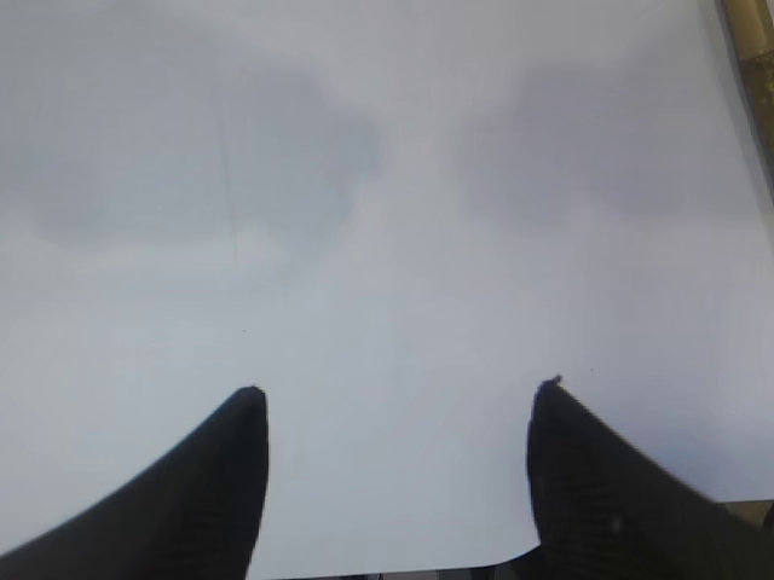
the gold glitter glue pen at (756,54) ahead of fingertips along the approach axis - 13.4 cm.
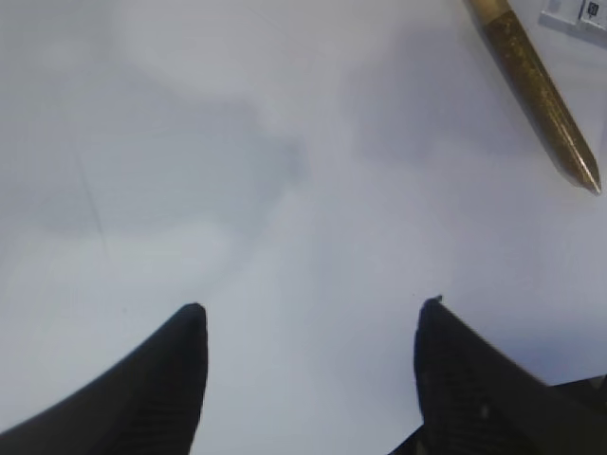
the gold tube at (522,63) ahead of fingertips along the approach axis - 12.8 cm.
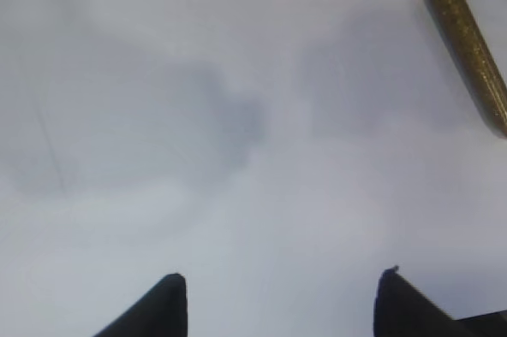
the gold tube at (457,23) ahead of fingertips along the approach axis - 12.1 cm.
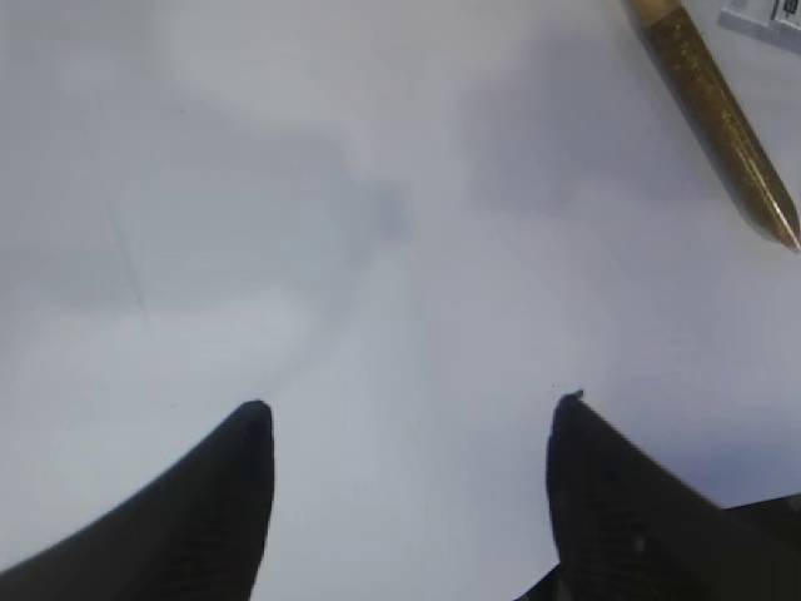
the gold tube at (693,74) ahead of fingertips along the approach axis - 12.7 cm.
